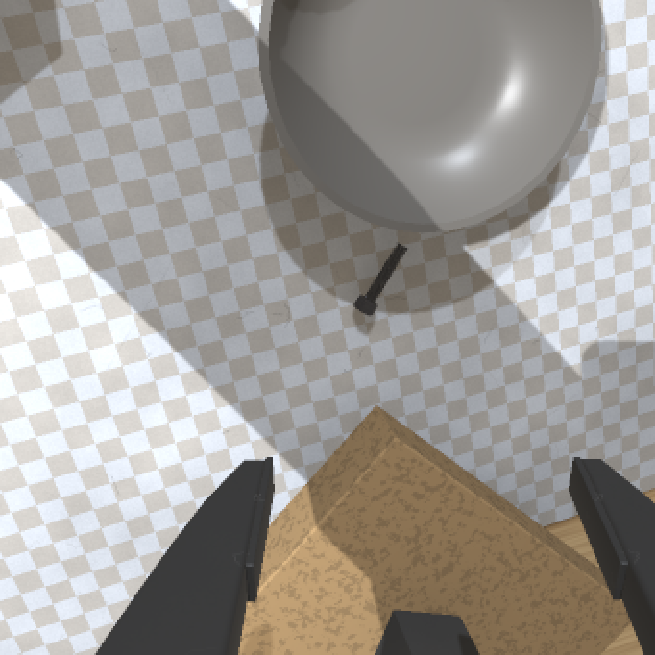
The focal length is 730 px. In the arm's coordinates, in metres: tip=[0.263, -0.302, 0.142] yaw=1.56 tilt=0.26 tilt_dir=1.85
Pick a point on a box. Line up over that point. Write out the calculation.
Box: pixel (423, 557)
Where the gripper would land: (323, 310)
Offset right in the image ~ 0.034 m
Offset up in the image ~ -0.100 m
Image right, in the arm's axes = (cos(yaw), sin(yaw)) = (cos(1.56), sin(1.56)) = (0.011, 1.000)
Image up, in the arm's axes = (-sin(yaw), cos(yaw)) = (-1.000, 0.011)
Move = offset right * image right + offset up * image up = 0.034 * (0.011, 1.000) + (-0.100) * (-1.000, 0.011) = (0.100, 0.033) m
Goal = tip + move = (0.263, -0.302) + (0.100, 0.033) = (0.363, -0.269) m
Distance to move = sqrt(0.100**2 + 0.033**2) = 0.105 m
Lined up already (within 0.02 m)? 0.105 >= 0.02, so no
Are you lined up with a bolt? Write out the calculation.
Bolt: pixel (381, 281)
Where the gripper would land: (323, 310)
Offset right in the image ~ 0.021 m
Offset up in the image ~ 0.012 m
Image right, in the arm's axes = (cos(yaw), sin(yaw)) = (cos(1.56), sin(1.56)) = (0.011, 1.000)
Image up, in the arm's axes = (-sin(yaw), cos(yaw)) = (-1.000, 0.011)
Move = offset right * image right + offset up * image up = 0.021 * (0.011, 1.000) + 0.012 * (-1.000, 0.011) = (-0.012, 0.021) m
Goal = tip + move = (0.263, -0.302) + (-0.012, 0.021) = (0.251, -0.281) m
Distance to move = sqrt((-0.012)**2 + 0.021**2) = 0.024 m
Lined up (within 0.02 m)? 0.024 >= 0.02, so no
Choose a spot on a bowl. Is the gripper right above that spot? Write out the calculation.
Bowl: pixel (429, 39)
Where the gripper would land: (323, 310)
Offset right in the image ~ 0.037 m
Offset up in the image ~ 0.097 m
Image right, in the arm's axes = (cos(yaw), sin(yaw)) = (cos(1.56), sin(1.56)) = (0.011, 1.000)
Image up, in the arm's axes = (-sin(yaw), cos(yaw)) = (-1.000, 0.011)
Move = offset right * image right + offset up * image up = 0.037 * (0.011, 1.000) + 0.097 * (-1.000, 0.011) = (-0.097, 0.038) m
Goal = tip + move = (0.263, -0.302) + (-0.097, 0.038) = (0.166, -0.264) m
Distance to move = sqrt((-0.097)**2 + 0.038**2) = 0.104 m
Lined up (within 0.02 m)? 0.104 >= 0.02, so no
